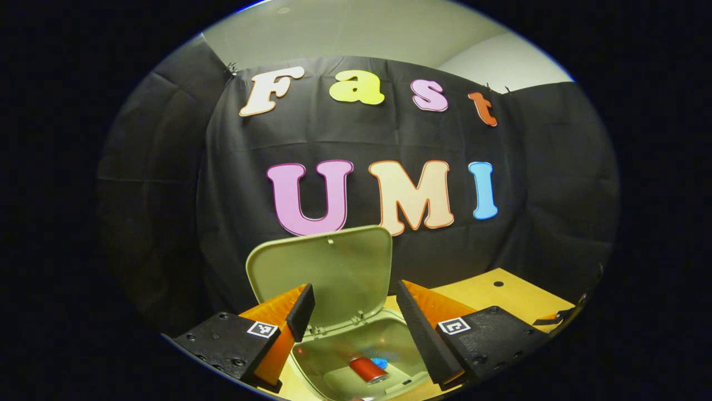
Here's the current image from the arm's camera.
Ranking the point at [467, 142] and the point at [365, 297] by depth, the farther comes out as the point at [467, 142].
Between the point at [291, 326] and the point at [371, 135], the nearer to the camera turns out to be the point at [291, 326].
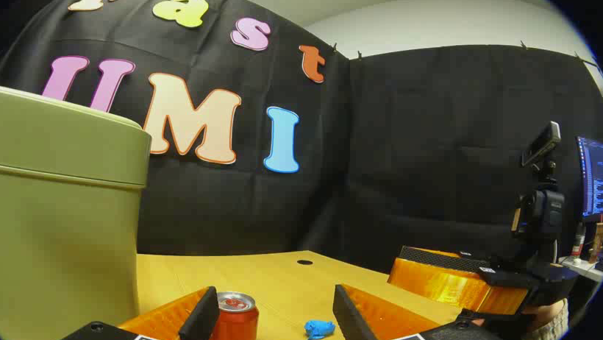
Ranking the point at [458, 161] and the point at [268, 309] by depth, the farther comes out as the point at [458, 161].
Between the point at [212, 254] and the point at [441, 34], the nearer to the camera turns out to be the point at [212, 254].
